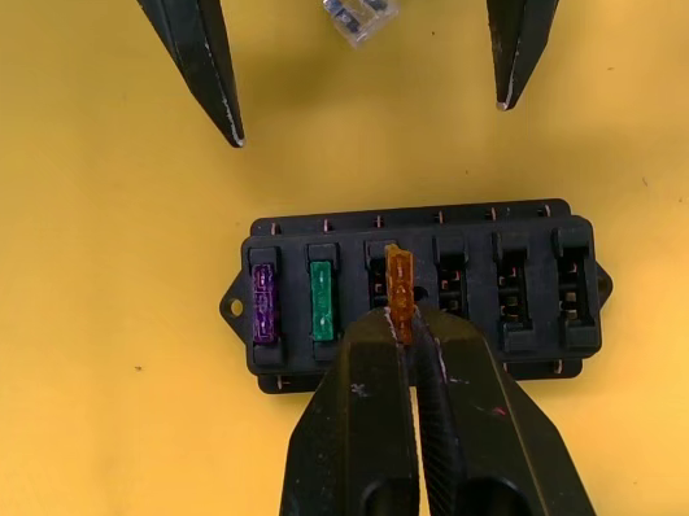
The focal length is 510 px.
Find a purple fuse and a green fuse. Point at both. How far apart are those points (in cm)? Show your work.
Purple fuse: at (266, 335), depth ≈ 12.3 cm
Green fuse: at (321, 270), depth ≈ 12.4 cm
Difference in the image plane ≈ 2.1 cm
Depth difference = 12.4 − 12.3 = 0.1 cm
Distance = √(difference in the image plane² + depth difference²) = √(2.1² + 0.1²) = 2.1 cm
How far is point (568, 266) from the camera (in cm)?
12.6
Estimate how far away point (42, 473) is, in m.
0.150
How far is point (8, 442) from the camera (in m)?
0.151
